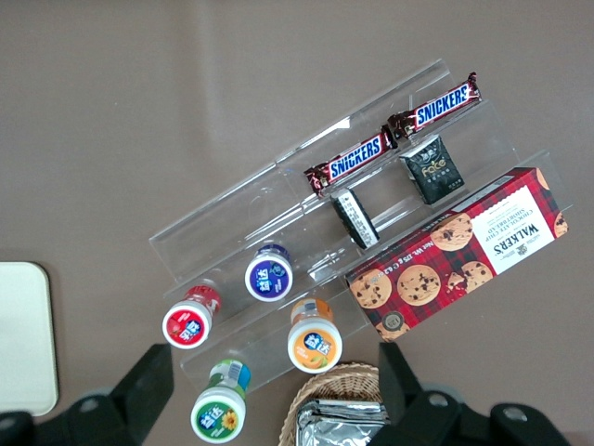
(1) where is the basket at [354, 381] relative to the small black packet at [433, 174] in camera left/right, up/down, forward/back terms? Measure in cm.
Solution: left: 7.7 / down: 32.2 / forward: 15.5
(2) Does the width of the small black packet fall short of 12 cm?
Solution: yes
